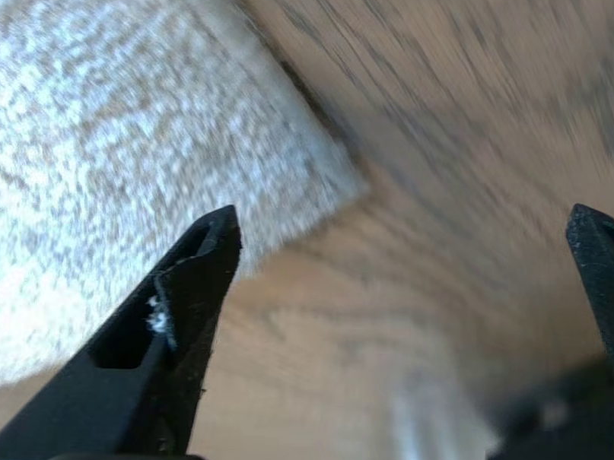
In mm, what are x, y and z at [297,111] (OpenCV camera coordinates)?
(-3, -39, 165)

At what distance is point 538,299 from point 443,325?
66 mm

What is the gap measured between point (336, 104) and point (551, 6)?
74 millimetres

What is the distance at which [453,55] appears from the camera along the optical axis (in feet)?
0.513

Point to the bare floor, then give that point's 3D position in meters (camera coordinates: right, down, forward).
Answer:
(485, 191), at (0.080, -0.017, 0.215)

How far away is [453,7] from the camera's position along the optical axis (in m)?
0.143

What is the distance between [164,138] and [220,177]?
0.023 m

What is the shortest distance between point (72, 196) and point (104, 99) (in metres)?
0.037

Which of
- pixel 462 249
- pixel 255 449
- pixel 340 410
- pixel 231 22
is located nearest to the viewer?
pixel 231 22

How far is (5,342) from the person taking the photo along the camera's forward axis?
215 mm

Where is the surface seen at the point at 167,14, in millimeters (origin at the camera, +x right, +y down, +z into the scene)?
(-35, -54, 130)

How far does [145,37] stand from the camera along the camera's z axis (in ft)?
0.420

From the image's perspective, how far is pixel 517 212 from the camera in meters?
0.232

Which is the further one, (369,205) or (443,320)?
(443,320)

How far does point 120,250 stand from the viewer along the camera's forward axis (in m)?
0.182

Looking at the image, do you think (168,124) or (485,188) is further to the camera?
(485,188)

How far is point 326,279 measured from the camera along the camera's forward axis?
0.250 meters

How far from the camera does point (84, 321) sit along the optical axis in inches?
8.35
